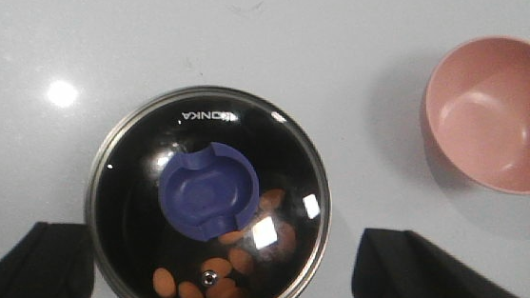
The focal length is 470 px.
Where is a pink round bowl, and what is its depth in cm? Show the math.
Position in the image: (478, 89)
Edges: (477, 39), (477, 181)
Span in pixels = 181 - 39 = 142 px
Physical span ≈ 12.2 cm
Distance = focal length · physical span / span in pixels = 470 · 12.2 / 142 = 40.4 cm
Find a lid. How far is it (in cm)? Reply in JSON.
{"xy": [209, 204], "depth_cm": 27.8}
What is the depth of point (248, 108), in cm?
33.4
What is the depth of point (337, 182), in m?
0.417
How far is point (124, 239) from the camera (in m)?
0.318
